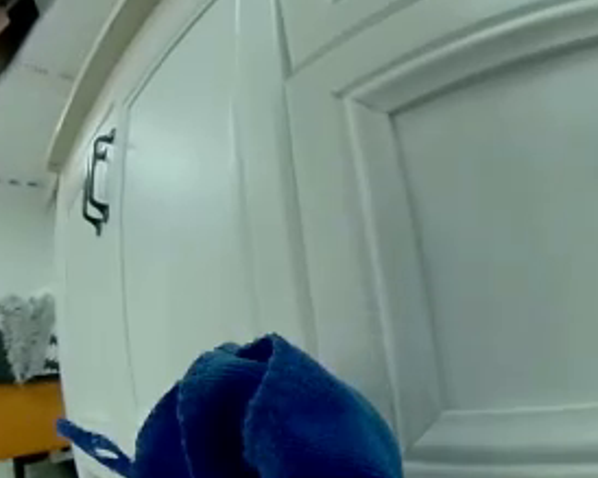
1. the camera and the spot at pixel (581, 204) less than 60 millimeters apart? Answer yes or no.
No.
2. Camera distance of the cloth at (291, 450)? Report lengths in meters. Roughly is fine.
About 0.07 meters.
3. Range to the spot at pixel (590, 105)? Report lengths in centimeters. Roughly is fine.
About 9 centimeters.
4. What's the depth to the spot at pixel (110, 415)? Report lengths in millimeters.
About 340 millimeters.
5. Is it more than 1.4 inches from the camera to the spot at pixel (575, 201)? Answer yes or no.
Yes.
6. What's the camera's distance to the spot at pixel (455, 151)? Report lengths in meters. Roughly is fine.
About 0.12 meters.
